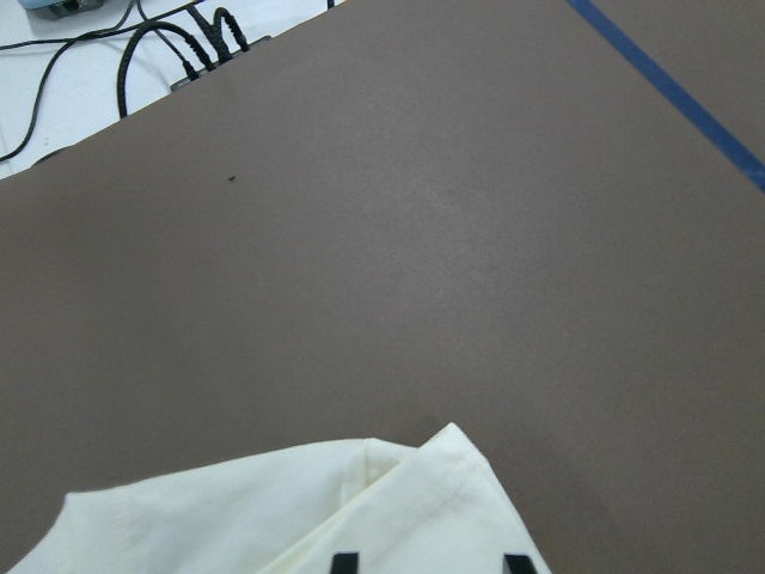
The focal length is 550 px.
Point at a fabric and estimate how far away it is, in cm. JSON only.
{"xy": [426, 508], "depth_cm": 21.4}
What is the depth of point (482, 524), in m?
0.205
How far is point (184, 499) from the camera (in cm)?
23.5
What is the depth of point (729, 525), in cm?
20.2
